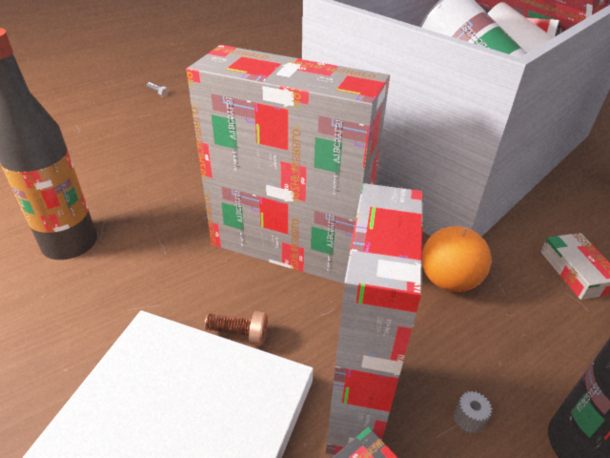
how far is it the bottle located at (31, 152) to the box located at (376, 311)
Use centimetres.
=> 36.0 centimetres
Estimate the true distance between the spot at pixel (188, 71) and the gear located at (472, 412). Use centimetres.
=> 36.5 centimetres
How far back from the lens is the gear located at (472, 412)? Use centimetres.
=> 38.0 centimetres
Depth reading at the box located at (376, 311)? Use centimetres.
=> 25.4 centimetres
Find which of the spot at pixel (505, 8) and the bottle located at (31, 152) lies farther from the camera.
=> the spot at pixel (505, 8)
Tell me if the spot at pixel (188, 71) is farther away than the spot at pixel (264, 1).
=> no
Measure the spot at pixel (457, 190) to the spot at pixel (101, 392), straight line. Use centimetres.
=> 38.7 centimetres
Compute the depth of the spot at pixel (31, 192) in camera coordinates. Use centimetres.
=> 46.6 centimetres
